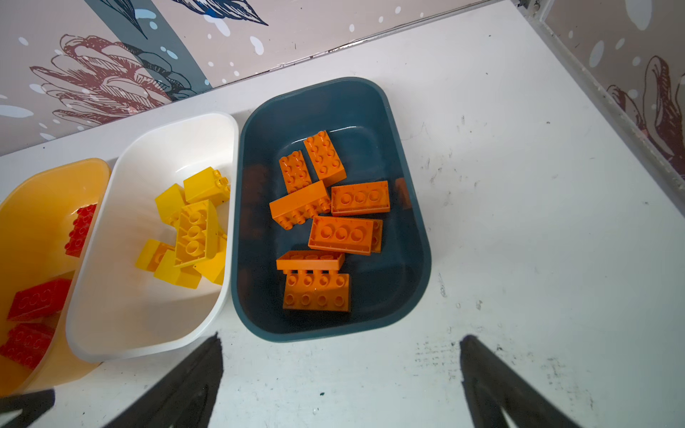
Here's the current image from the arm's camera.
### Horizontally in the frame, is the orange brick located at (329, 168) to the right or left of the hand?
Left

### If the gripper's fingertips can go 20 inches, is the dark teal tray located at (343, 106) too far away to reach in a straight line? True or false?
False

